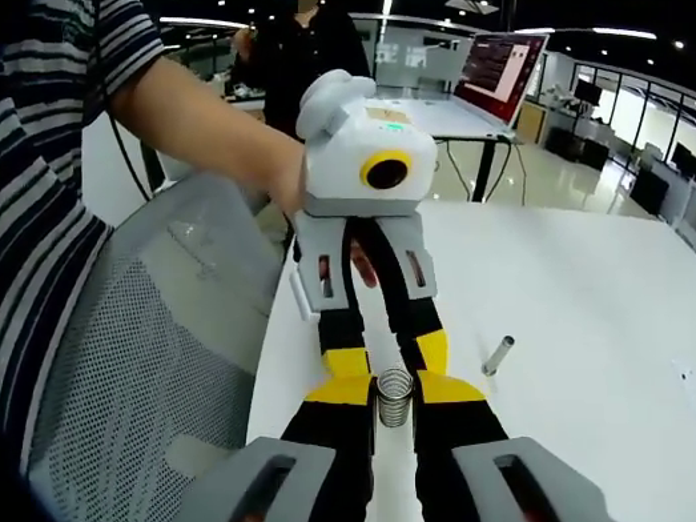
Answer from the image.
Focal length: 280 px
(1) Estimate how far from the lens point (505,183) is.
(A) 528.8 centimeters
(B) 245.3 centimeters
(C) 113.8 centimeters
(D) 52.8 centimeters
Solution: B
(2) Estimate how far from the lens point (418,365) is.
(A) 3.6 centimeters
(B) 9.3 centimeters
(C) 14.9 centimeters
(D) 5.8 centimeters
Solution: C
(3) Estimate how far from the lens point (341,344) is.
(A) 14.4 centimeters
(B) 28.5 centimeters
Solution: A
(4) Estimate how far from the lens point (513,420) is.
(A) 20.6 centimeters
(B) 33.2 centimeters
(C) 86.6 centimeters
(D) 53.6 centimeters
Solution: A
